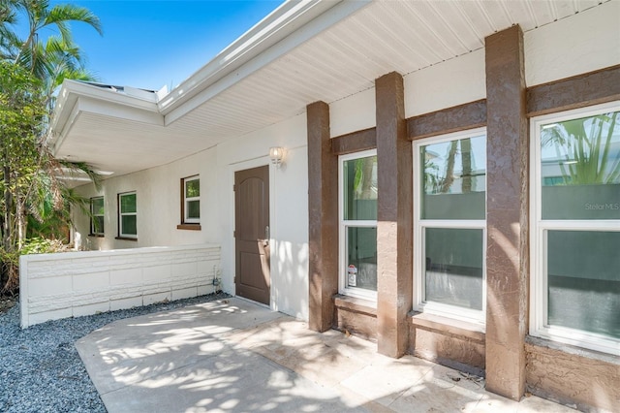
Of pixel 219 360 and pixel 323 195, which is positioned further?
pixel 323 195

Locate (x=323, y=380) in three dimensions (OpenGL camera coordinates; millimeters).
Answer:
(106, -1410, -2514)

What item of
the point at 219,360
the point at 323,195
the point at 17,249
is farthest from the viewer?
the point at 17,249

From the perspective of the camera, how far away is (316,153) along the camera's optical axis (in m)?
3.59

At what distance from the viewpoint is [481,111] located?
8.16 feet

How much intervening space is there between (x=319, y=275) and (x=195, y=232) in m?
3.68

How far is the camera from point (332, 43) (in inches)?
94.3

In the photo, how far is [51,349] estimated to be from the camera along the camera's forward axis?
123 inches

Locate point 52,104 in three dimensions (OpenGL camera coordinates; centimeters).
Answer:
(-565, 224, -681)

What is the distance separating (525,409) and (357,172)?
8.09ft

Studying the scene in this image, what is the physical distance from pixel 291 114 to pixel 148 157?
410 centimetres

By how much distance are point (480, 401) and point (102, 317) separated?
14.5 feet

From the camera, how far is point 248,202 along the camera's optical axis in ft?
15.9

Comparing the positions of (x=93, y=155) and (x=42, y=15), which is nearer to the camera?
(x=93, y=155)

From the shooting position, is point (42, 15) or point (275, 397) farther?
point (42, 15)

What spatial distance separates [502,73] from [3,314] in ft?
21.5

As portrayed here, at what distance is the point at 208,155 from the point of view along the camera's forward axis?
5.84 meters

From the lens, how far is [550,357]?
2.17 meters

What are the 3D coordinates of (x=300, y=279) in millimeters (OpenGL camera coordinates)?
(-118, -941, -3988)

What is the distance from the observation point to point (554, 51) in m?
2.17

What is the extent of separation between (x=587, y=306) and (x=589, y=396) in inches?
22.6

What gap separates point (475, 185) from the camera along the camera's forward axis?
8.96 ft

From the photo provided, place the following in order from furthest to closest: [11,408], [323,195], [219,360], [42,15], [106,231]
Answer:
[106,231]
[42,15]
[323,195]
[219,360]
[11,408]
